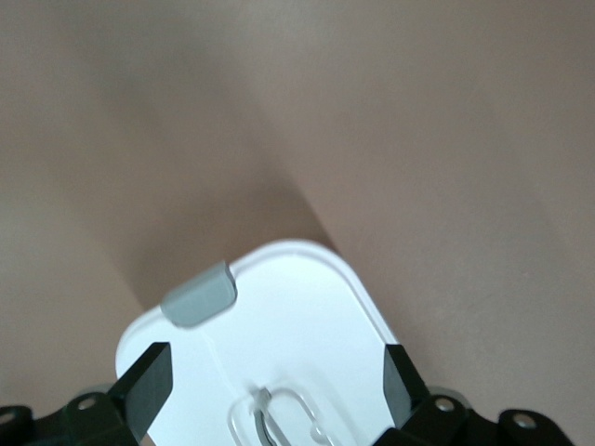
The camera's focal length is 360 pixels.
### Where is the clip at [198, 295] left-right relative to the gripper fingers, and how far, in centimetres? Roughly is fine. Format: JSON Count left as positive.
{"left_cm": 7}

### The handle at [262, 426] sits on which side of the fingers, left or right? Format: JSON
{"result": "left"}

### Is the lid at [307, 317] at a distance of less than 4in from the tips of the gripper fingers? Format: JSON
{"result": false}

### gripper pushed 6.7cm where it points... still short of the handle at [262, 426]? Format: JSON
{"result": true}

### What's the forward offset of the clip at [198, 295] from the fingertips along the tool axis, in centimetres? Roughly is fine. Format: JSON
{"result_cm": 12}

